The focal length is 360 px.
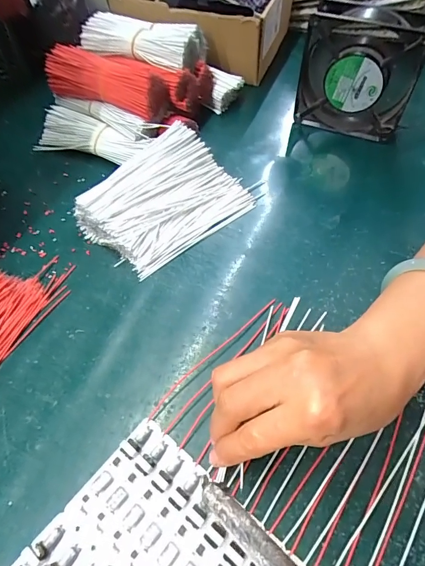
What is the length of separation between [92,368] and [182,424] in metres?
0.084

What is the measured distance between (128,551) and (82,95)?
0.417 m

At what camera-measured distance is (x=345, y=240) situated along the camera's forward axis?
353 mm

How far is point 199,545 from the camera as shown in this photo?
8.73 inches

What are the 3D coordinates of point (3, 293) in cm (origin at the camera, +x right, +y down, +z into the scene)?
(-17.5, 0.9, 30.3)

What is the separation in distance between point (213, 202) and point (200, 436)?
219 millimetres

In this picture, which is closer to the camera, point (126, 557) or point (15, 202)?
point (126, 557)

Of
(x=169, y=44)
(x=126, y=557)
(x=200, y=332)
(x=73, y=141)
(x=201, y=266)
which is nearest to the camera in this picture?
(x=126, y=557)

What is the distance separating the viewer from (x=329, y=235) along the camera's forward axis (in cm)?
35.7

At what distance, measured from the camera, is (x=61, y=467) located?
24.7 centimetres

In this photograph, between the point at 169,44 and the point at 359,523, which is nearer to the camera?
the point at 359,523

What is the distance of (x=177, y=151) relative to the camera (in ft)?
1.194

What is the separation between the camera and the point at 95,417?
10.42 inches

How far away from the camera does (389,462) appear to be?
244mm

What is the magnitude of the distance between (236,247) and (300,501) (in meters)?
0.211

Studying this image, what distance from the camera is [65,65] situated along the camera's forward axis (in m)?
0.389

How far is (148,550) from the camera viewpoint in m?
0.219

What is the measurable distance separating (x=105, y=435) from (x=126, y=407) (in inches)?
0.92

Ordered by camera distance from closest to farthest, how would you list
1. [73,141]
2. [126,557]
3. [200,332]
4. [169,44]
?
[126,557], [200,332], [169,44], [73,141]

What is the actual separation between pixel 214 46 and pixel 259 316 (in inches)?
13.74

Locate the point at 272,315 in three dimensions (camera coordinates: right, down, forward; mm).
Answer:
(50, 27, 305)

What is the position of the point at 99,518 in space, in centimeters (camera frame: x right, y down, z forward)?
(-7.1, 14.7, 22.8)

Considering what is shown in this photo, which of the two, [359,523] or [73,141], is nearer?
[359,523]
